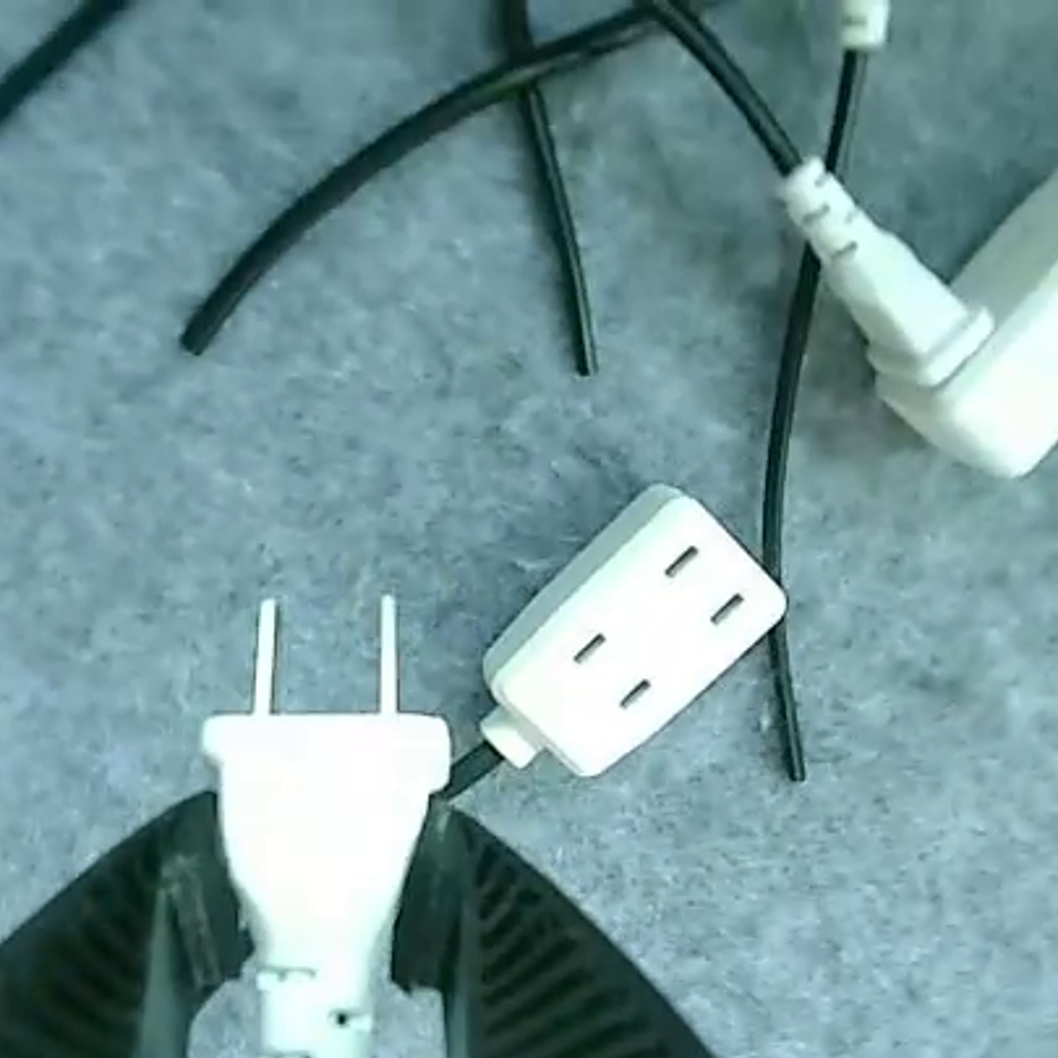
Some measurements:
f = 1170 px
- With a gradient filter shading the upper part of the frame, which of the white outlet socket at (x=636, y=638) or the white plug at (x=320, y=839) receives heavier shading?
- the white outlet socket
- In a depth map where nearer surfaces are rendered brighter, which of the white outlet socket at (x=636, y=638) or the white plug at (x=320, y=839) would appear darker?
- the white outlet socket
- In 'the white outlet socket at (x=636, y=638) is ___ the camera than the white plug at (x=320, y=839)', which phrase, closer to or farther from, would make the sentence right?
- farther from
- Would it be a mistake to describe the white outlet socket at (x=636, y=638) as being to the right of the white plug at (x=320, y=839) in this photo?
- no
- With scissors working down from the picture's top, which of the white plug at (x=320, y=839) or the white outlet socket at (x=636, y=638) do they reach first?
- the white outlet socket
